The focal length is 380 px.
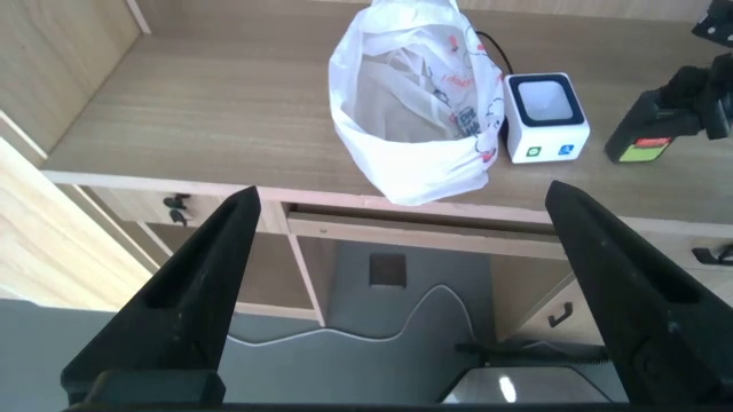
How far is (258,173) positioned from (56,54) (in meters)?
0.329

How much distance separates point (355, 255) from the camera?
4.006 feet

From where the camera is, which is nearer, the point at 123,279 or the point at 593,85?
the point at 593,85

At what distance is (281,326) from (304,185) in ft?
2.373

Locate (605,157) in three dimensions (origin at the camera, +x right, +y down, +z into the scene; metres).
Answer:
(0.337, -0.082, 0.533)

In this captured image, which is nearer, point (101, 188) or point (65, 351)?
point (101, 188)

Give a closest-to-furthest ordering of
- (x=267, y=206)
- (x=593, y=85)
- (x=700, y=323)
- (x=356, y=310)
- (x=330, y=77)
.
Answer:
(x=700, y=323) < (x=330, y=77) < (x=267, y=206) < (x=593, y=85) < (x=356, y=310)

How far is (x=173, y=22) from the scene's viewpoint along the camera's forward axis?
712 millimetres

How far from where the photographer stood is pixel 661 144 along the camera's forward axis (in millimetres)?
481

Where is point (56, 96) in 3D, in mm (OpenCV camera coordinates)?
(-424, -166, 536)

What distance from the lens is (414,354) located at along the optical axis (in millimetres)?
1063

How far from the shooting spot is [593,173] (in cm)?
51.7

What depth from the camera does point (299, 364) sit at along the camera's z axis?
3.452 feet

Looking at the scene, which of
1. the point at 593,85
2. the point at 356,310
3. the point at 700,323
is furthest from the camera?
the point at 356,310

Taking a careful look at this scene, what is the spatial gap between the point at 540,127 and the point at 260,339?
2.994ft

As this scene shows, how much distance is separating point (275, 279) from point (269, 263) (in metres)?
0.050

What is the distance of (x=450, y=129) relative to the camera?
1.788 feet

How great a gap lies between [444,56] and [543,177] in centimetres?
24.7

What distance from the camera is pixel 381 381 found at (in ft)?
3.369

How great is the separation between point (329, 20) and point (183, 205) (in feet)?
1.432

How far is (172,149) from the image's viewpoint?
53.3 cm

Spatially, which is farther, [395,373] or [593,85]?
[395,373]

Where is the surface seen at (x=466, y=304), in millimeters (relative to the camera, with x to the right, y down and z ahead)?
(304, 262, 1135)
